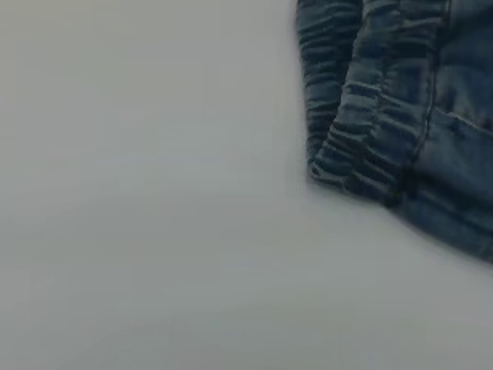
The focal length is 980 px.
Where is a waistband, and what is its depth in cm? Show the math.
Pixel: (372, 15)
Opposite edges: (301, 54), (436, 54)
Size in pixels = 436 - 301 = 135 px
Real size ≈ 6.8 cm
Depth = focal length × real size / size in pixels = 980 × 6.8 / 135 = 49.4 cm
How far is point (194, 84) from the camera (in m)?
0.518
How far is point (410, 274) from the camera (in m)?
0.457
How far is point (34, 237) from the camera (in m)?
0.482
